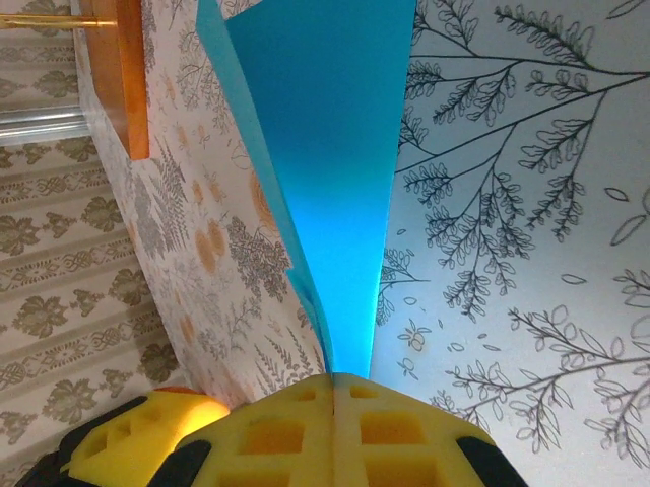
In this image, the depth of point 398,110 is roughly 13 cm.
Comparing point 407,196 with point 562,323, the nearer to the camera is point 562,323.
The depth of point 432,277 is 14 cm.
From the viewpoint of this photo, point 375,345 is 18 cm away.
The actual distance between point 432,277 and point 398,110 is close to 6 cm.
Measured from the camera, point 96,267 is 68 cm away.
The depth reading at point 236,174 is 24 cm.
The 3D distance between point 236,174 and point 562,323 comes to 19 cm.
